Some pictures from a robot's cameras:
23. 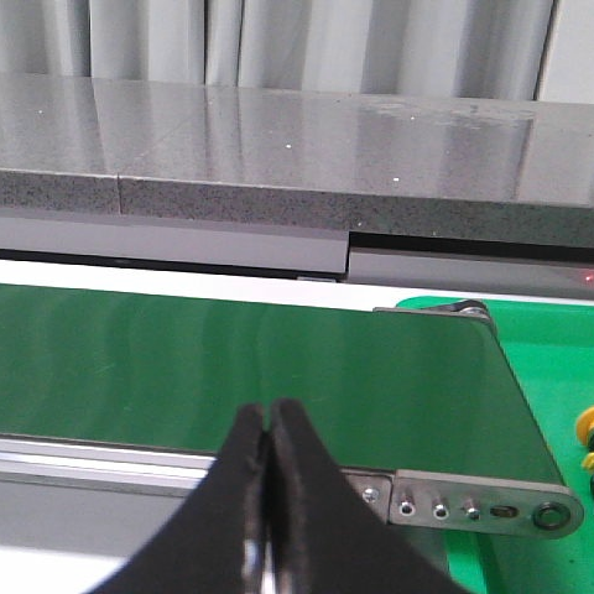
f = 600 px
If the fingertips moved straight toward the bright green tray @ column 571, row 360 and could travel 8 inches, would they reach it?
no

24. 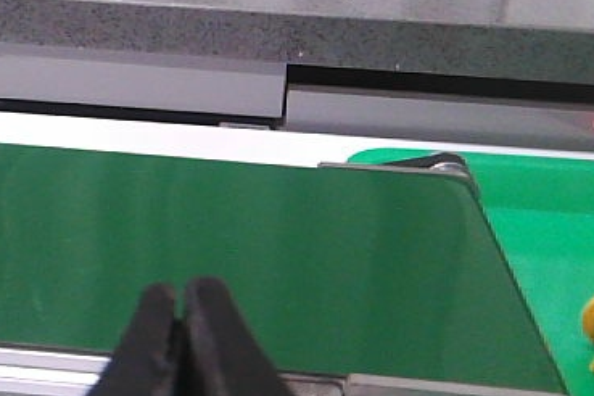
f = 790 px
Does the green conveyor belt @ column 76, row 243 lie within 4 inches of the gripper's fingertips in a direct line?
no

